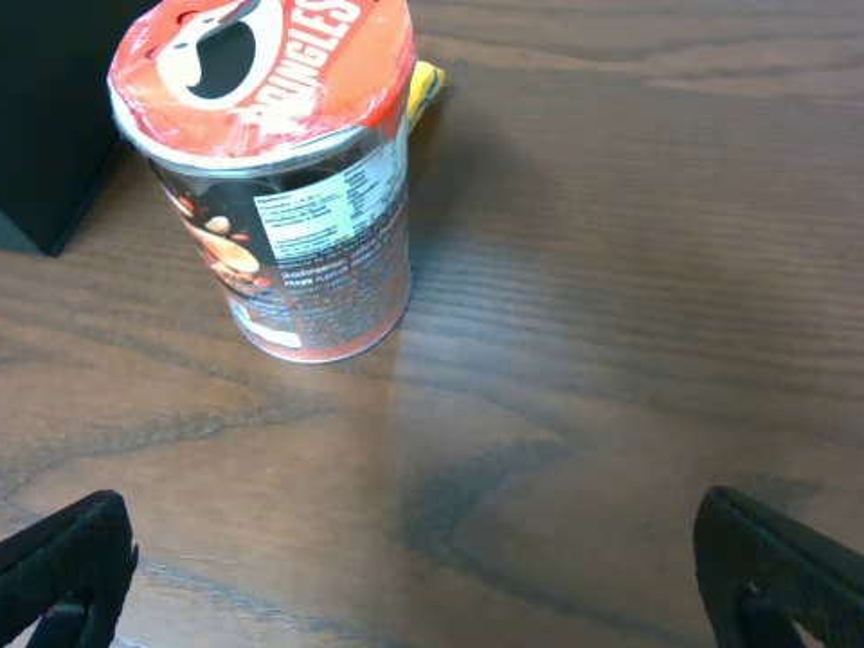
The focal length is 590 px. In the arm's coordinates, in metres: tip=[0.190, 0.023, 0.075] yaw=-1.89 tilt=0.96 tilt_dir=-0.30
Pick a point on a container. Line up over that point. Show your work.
Container: at (260, 83)
Where the gripper would land: (412, 591)
Error right in the picture ≈ -0.031 m
Error up in the picture ≈ 0.087 m
Picture right, in the arm's axes = (cos(yaw), sin(yaw)) = (cos(-1.89), sin(-1.89)) = (-0.314, -0.949)
Picture up, in the arm's axes = (-sin(yaw), cos(yaw)) = (0.949, -0.314)
Move = error right * picture right + error up * picture up = -0.031 * (-0.314, -0.949) + 0.087 * (0.949, -0.314) = (0.092, 0.002) m
Target = tip + move = (0.190, 0.023) + (0.092, 0.002) = (0.282, 0.025) m
Distance to move = sqrt(0.092^2 + 0.002^2) = 0.092 m
Lined up to begin with (within 0.02 m)? 0.092 >= 0.02, so no
